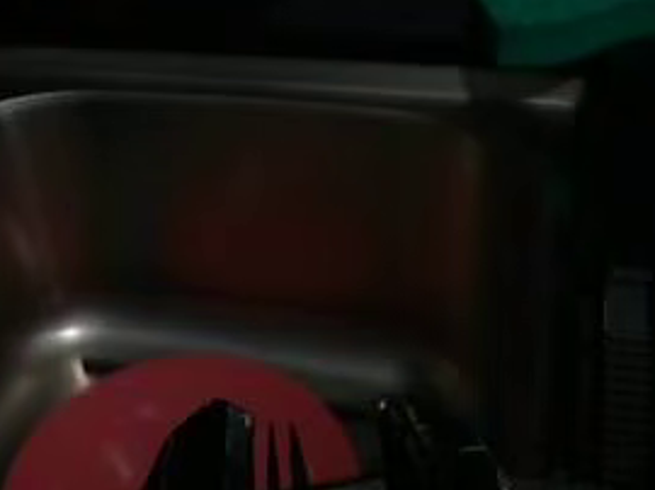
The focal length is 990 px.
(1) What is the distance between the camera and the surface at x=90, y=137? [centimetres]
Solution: 57.6
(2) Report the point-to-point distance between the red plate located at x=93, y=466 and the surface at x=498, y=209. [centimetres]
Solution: 27.5
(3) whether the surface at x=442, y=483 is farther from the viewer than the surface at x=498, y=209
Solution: no
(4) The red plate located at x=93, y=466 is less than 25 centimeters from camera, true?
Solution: no
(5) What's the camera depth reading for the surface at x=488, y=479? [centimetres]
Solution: 8.8
